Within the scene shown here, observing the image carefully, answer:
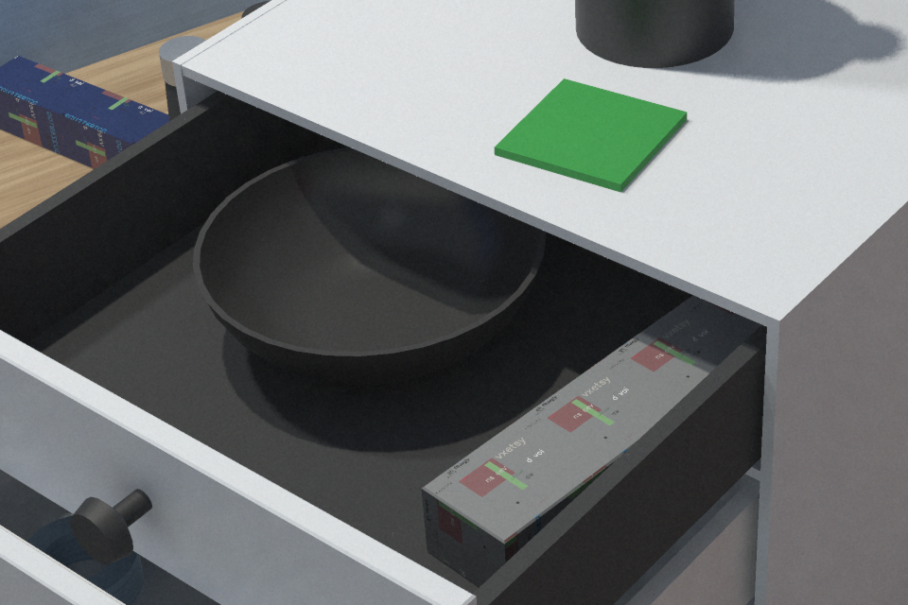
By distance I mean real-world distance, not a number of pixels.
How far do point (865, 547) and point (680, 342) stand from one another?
181 millimetres

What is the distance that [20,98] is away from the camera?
5.104 ft

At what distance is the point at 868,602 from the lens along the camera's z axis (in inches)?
40.47

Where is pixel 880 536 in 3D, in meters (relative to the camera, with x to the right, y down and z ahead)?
(0.206, 0.113, 1.005)

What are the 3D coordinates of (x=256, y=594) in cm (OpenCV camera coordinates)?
(-7.6, 11.3, 80.6)

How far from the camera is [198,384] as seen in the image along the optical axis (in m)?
0.94

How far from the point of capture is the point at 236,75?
3.247 ft

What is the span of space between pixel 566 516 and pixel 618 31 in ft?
0.94

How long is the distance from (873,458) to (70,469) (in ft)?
1.20

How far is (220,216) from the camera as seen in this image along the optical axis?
0.96 m

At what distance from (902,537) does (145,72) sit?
2.726 ft

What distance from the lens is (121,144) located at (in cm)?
150.6

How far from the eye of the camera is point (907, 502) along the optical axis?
3.342 feet

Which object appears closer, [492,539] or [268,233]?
[492,539]

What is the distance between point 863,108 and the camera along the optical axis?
93.7 centimetres

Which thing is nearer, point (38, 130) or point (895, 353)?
point (895, 353)

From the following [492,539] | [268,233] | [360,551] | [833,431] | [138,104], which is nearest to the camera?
[360,551]
